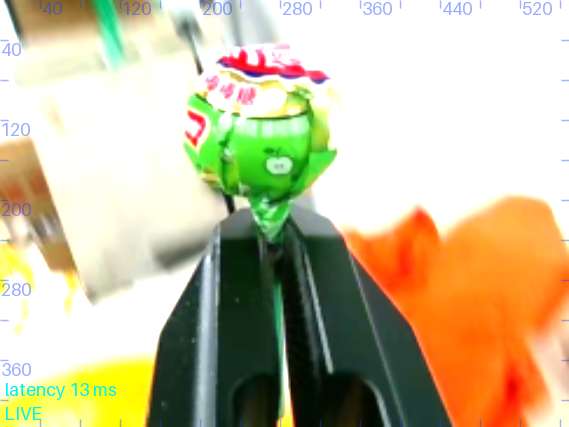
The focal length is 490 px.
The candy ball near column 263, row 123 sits 7.3 centimeters from the camera.
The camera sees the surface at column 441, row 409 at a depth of 6.1 centimeters.
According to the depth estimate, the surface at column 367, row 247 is 51.1 centimeters from the camera.
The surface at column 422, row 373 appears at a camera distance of 6.4 centimeters.
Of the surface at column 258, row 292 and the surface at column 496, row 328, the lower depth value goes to the surface at column 258, row 292.
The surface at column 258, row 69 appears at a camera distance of 7.8 centimeters.
